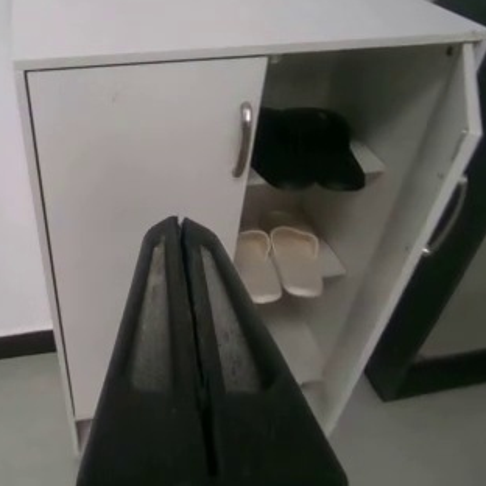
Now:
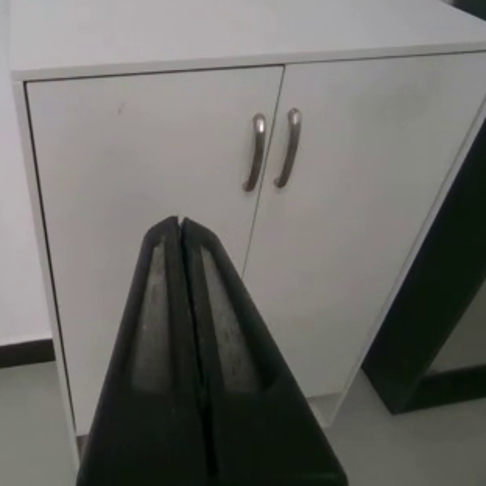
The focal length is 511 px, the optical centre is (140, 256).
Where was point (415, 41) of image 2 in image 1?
[390, 33]
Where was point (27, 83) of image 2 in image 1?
[28, 72]
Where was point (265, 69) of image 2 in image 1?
[247, 59]
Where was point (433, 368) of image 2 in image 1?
[421, 355]
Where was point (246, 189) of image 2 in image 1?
[235, 174]
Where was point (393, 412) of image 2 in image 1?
[383, 399]
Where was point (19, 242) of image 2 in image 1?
[20, 233]
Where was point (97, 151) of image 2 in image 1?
[93, 138]
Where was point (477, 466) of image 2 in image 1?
[466, 451]
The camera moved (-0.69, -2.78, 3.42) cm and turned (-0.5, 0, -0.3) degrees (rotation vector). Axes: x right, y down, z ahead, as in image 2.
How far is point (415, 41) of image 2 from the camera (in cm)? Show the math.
Match in image 1: (390, 33)
Lens distortion: small
Without the rotation = (390, 33) rotated by (0.5, 0, 0.3) degrees = (392, 29)
Parallax in x = 392 - 415 = -23 px
Pixels from centre = 392 - 140 = 252 px
Depth = (focal length × move right - pixels from centre × move ahead) / parallax = (511 × (-0.69) - 252 × 3.42) / (-23) = (-352.59 - 861.84) / (-23) = -1214.43 / (-23) = 52.8 cm
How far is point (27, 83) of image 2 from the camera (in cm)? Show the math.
Match in image 1: (28, 72)
Lens distortion: small
Without the rotation = (28, 72) rotated by (0.5, 0, 0.3) degrees = (29, 66)
Parallax in y = 66 - 83 = -17 px
Pixels from centre = 66 - 256 = -190 px
Depth = (focal length × move down - pixels from centre × move ahead) / parallax = (511 × (-2.78) - (-190) × 3.42) / (-17) = (-1420.58 - (-649.8)) / (-17) = -770.78 / (-17) = 45.3 cm
